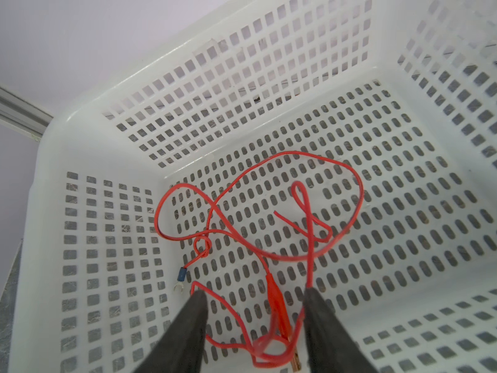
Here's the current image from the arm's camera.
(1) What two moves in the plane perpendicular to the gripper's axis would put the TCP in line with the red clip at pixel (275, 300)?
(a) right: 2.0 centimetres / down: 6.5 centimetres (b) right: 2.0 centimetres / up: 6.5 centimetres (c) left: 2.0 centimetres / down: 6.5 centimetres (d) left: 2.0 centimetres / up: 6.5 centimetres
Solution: (a) right: 2.0 centimetres / down: 6.5 centimetres
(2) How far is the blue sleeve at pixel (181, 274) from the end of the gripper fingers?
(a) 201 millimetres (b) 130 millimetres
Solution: (b) 130 millimetres
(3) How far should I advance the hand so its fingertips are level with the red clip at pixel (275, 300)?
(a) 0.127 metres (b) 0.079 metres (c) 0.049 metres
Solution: (c) 0.049 metres
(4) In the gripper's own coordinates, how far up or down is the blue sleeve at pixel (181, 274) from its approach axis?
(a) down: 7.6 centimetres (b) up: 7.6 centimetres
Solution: (a) down: 7.6 centimetres
